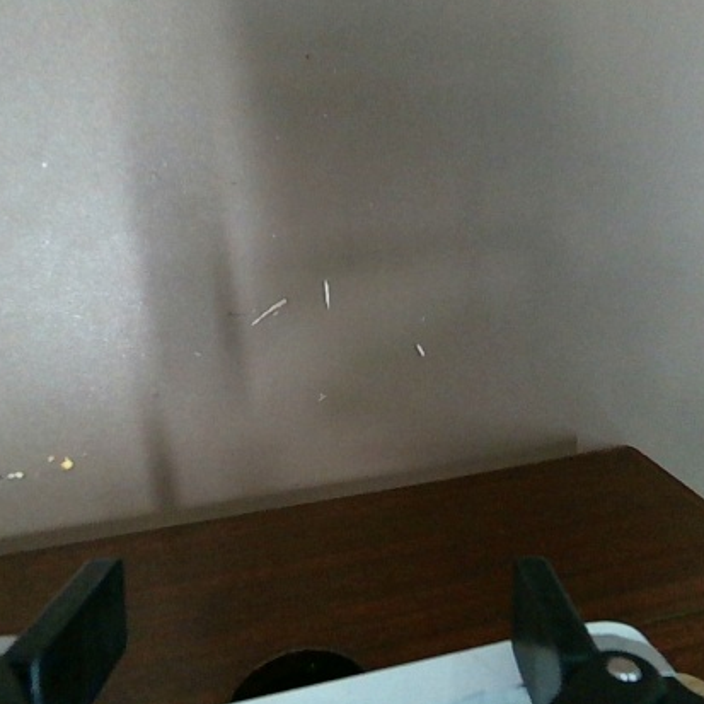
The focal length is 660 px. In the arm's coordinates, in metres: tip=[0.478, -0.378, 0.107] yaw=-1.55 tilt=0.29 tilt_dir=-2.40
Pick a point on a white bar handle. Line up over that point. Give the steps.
White bar handle: at (372, 698)
Where the gripper would land: (281, 396)
Gap right in the picture ≈ 0.010 m
Gap up in the picture ≈ -0.023 m
Picture right, in the arm's axes = (cos(yaw), sin(yaw)) = (cos(-1.55), sin(-1.55)) = (0.021, -1.000)
Picture up, in the arm's axes = (-sin(yaw), cos(yaw)) = (1.000, 0.021)
Move = gap right × picture right + gap up × picture up = 0.010 × (0.021, -1.000) + (-0.023) × (1.000, 0.021) = (-0.023, -0.010) m
New position = tip + move = (0.478, -0.378) + (-0.023, -0.010) = (0.455, -0.388) m
Length of the move = √((-0.023)² + (-0.010)²) = 0.025 m
Lined up before moving (within 0.02 m)? 0.025 ≥ 0.02, so no
